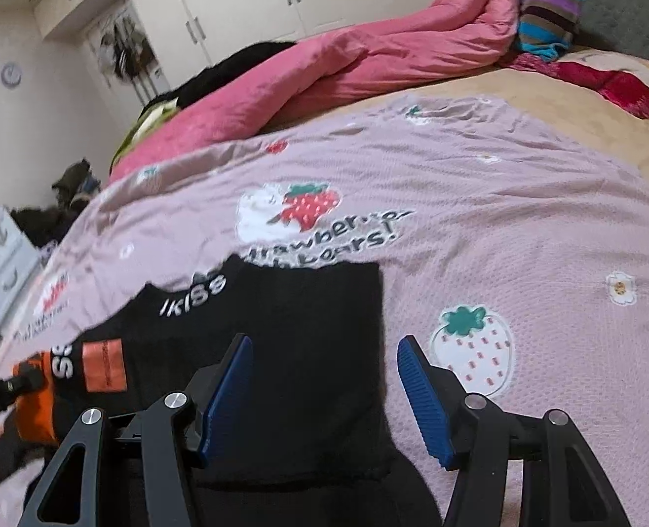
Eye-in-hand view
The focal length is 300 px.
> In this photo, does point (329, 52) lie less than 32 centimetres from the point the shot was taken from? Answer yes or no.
No.
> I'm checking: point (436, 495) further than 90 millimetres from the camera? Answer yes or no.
Yes.
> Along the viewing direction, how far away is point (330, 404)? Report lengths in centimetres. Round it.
18 centimetres.
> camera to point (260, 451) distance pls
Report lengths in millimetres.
168 millimetres.
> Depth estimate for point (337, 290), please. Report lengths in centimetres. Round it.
25 centimetres.
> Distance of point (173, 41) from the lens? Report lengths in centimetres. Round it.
173 centimetres.
